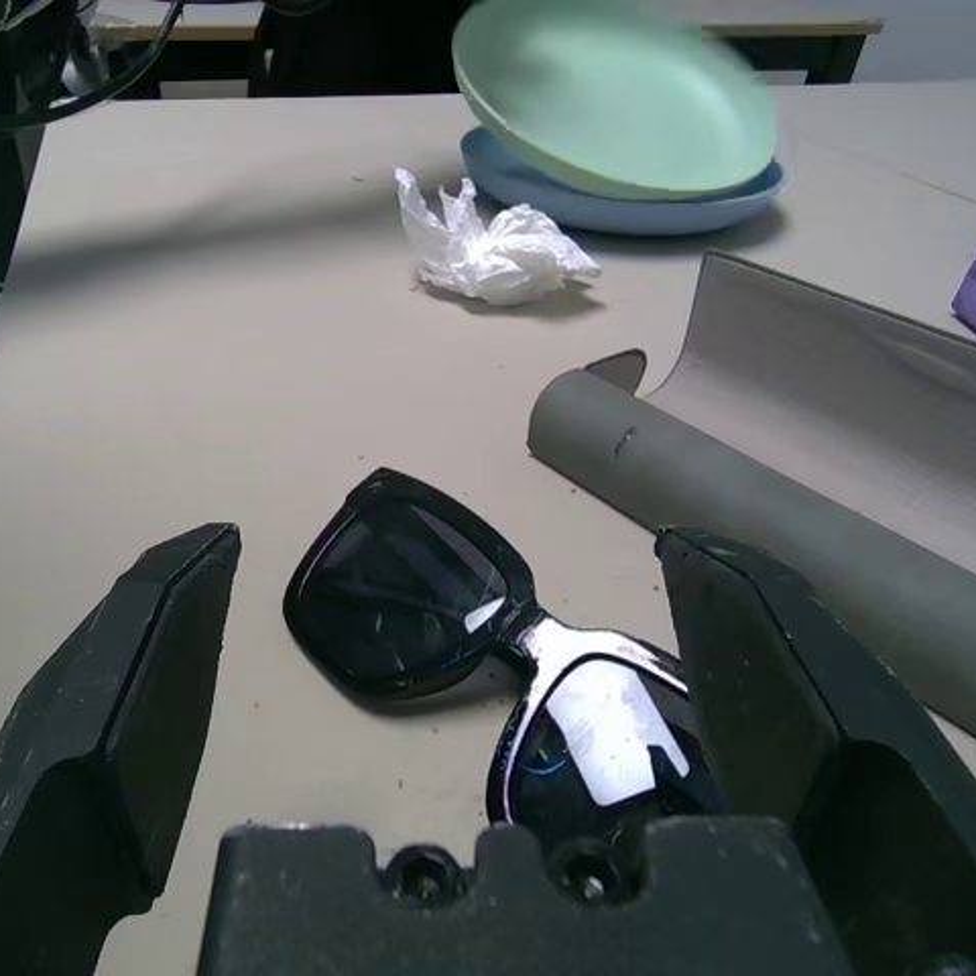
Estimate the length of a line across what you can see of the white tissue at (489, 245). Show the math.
Real size ≈ 8.0 cm
Opposite edges: (401, 214), (573, 276)
Apparent size = sqrt((573 - 401)^2 + (276 - 214)^2) = 183 px
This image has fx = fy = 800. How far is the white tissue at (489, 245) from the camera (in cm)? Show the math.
Depth = focal length * real size / apparent size = 800 * 8.0 / 183 = 35.0 cm
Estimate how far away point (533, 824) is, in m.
0.15
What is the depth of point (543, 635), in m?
0.18
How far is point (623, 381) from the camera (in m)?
0.27
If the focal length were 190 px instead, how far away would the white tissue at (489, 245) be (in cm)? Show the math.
Depth = focal length * real size / apparent size = 190 * 8.0 / 183 = 8.3 cm
